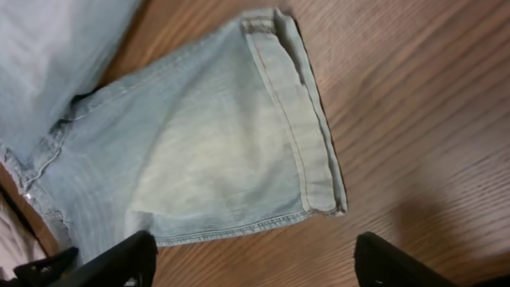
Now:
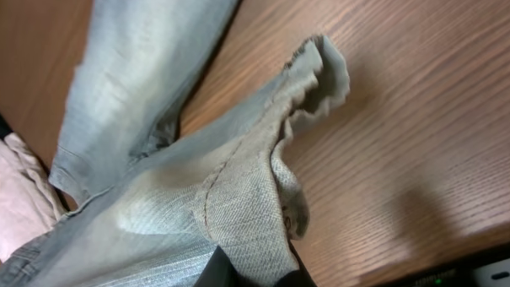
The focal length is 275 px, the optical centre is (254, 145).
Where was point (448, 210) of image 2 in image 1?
[453, 228]
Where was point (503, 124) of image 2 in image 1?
out of view
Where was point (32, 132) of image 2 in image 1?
out of view
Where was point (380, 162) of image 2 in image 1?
[362, 169]
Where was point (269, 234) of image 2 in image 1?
moved
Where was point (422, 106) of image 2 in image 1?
[413, 93]
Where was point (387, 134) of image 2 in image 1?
[368, 133]
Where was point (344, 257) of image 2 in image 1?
[327, 283]
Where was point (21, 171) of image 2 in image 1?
out of view
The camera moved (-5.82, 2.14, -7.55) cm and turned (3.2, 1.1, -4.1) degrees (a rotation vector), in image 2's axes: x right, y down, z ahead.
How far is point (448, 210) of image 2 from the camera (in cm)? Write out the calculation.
Match in image 1: (453, 228)
Lens distortion: small
Corrected for the turn = (453, 228) rotated by (-3.2, -1.1, 4.1) degrees = (442, 258)
Disparity in y = 258 − 210 = 48 px
Pixels from centre = 258 − 145 = 113 px
Depth = (focal length × move down − pixels from centre × move ahead) ÷ disparity = (275 × 2.14 − 113 × (-7.55)) ÷ 48 = (588.5 − (-853.15)) ÷ 48 = 1441.65 ÷ 48 = 30.0 cm
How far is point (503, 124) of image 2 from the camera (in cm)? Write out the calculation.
Match in image 1: out of view, so can't triangulate
Estimated depth ≈ 26.5 cm
